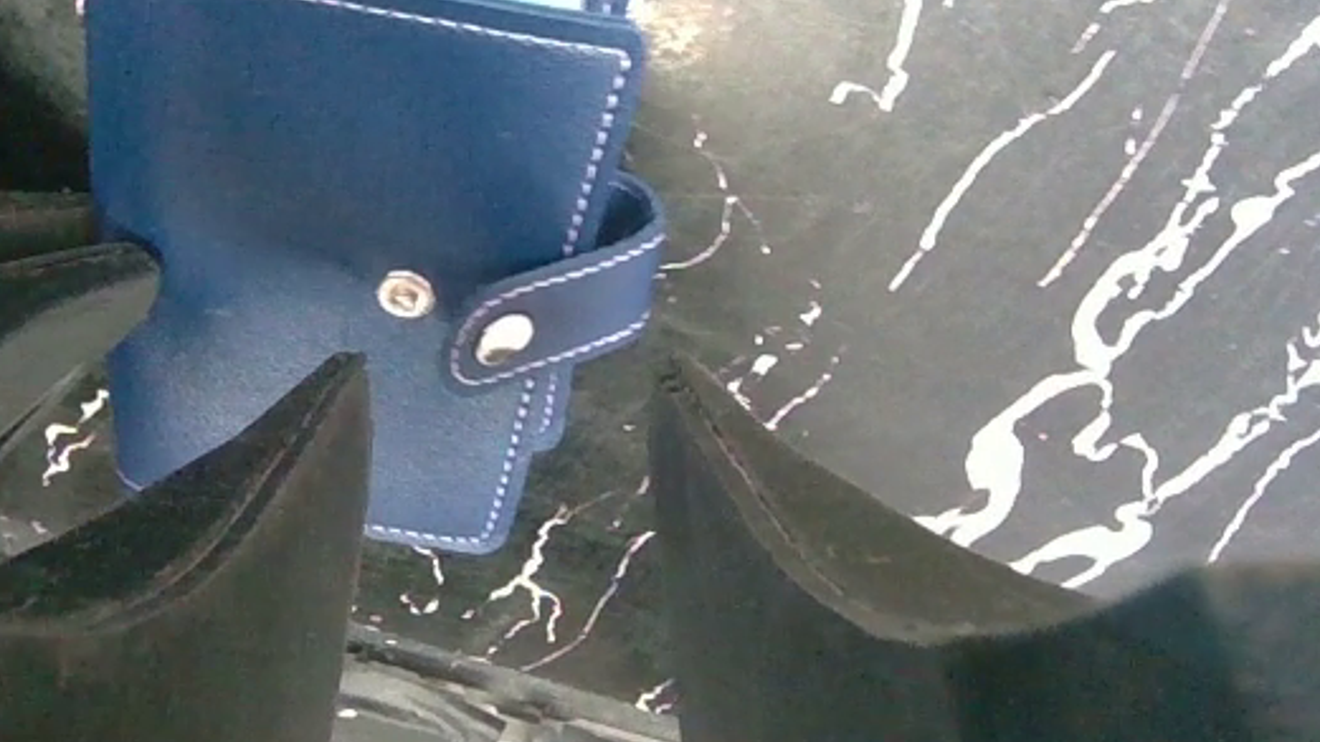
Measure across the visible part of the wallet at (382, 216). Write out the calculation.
Actual span ≈ 8.6 cm
Edges: (102, 216), (662, 216)
Apparent span = 662 - 102 = 560 px
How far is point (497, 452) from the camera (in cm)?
18.7
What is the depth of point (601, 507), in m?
0.23
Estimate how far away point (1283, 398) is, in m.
0.23
